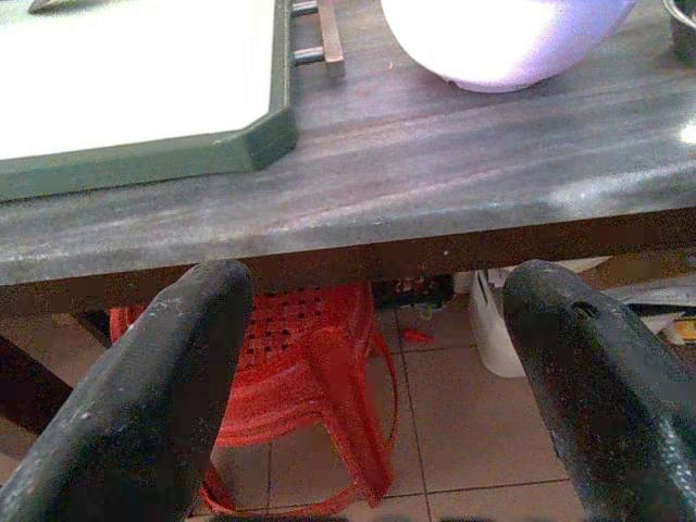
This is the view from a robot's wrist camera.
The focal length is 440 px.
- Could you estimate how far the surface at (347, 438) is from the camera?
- Depth: 58.2 centimeters.
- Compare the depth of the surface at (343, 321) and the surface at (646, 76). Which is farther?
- Farther: the surface at (343, 321)
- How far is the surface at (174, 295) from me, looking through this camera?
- Depth: 7.9 centimeters.
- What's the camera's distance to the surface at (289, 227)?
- It's 19.2 centimeters away.
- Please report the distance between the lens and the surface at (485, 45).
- 20.3 centimeters.
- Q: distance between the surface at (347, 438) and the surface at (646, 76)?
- I'd say 50.8 centimeters.
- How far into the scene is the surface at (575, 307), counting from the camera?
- I'd say 7.8 centimeters.
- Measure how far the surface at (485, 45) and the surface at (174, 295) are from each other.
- My estimate is 19.1 centimeters.
